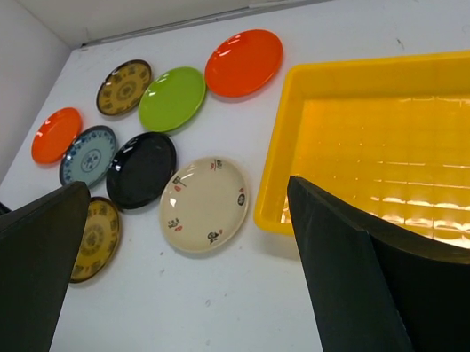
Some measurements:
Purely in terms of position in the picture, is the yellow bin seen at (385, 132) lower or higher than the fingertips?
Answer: The yellow bin seen at (385, 132) is higher in the picture.
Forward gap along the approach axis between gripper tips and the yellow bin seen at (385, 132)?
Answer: Roughly 22.1 centimeters ahead of the tips.
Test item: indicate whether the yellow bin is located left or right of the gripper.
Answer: The answer is right.
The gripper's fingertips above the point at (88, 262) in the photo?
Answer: Yes.
